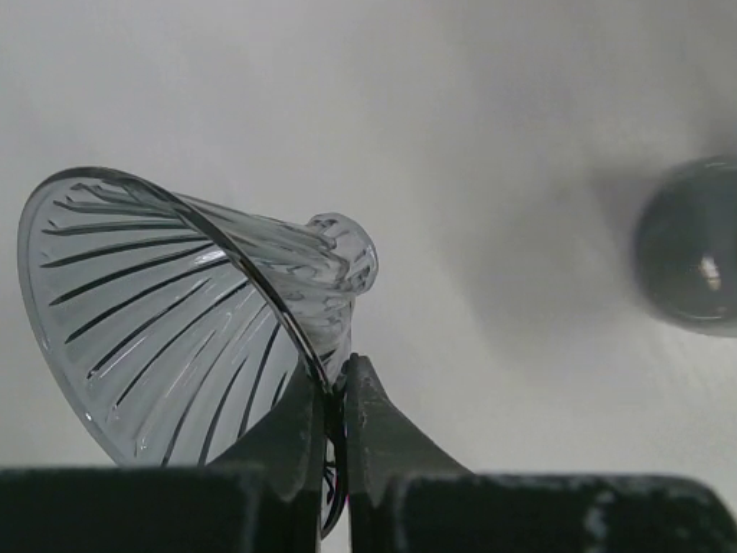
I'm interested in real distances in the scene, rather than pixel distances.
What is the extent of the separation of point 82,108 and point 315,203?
5.14 inches

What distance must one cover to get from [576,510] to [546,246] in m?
0.274

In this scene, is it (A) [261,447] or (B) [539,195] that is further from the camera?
(B) [539,195]

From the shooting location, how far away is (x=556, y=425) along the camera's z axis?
0.989 feet

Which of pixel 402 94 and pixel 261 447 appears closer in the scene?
pixel 261 447

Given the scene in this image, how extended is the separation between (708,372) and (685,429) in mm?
33

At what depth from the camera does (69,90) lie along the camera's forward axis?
0.286m

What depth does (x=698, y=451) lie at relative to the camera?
0.303 meters

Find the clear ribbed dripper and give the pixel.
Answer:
[170,311]

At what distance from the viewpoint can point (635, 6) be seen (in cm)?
28.3

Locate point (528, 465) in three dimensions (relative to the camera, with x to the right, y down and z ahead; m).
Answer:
(0.087, 0.103, 0.303)

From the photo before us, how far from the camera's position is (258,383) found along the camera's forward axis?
0.167 metres

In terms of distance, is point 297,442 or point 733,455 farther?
point 733,455

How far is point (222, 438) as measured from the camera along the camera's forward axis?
0.169m

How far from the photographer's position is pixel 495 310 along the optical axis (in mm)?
296

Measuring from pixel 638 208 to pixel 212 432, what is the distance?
0.776 ft

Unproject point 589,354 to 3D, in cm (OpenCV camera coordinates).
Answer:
(11.6, 4.1, 29.8)

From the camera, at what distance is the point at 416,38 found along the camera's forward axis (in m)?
0.285
